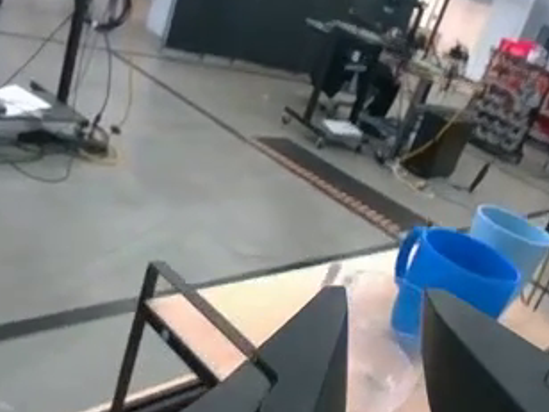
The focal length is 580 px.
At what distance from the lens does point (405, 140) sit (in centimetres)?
461.1

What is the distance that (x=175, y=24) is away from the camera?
528.5cm

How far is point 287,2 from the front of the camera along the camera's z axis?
5.459 meters

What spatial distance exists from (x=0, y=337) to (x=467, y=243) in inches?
61.10

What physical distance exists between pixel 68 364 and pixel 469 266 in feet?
4.724

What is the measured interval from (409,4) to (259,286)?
4.991 meters

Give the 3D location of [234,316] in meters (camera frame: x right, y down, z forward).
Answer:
(-0.030, 0.086, 0.454)

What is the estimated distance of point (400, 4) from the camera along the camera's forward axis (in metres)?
5.017

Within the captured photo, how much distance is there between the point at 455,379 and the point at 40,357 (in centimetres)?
175.5

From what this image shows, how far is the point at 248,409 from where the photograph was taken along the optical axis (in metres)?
0.063

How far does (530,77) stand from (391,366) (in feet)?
16.726

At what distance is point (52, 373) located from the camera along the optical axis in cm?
162.0

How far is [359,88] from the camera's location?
16.046 feet

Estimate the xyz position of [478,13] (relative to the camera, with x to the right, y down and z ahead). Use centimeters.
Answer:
(187.1, -176.4, 512.3)

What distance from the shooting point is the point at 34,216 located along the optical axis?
7.575 ft

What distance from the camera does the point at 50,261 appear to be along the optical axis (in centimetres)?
207.9

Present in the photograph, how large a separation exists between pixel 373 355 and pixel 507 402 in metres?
0.345

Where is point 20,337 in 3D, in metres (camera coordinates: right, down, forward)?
(-0.713, 0.374, 1.705)
